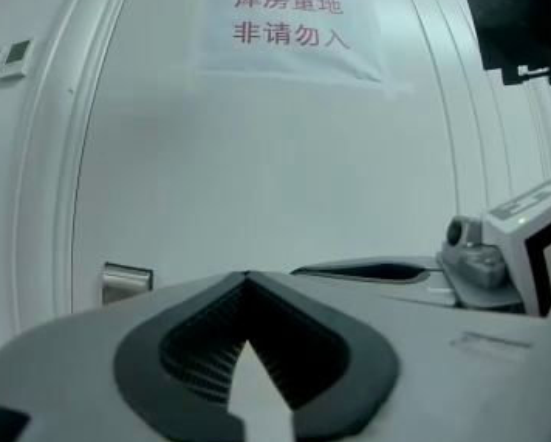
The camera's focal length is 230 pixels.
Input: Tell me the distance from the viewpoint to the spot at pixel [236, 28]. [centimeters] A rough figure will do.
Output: 27 cm
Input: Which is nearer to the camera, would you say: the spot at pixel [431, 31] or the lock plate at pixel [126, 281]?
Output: the lock plate at pixel [126, 281]
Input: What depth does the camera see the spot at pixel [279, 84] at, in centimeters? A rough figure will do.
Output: 28 cm
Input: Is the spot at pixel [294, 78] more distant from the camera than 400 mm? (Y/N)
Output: N
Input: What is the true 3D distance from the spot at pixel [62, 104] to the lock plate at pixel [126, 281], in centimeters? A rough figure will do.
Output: 28 cm
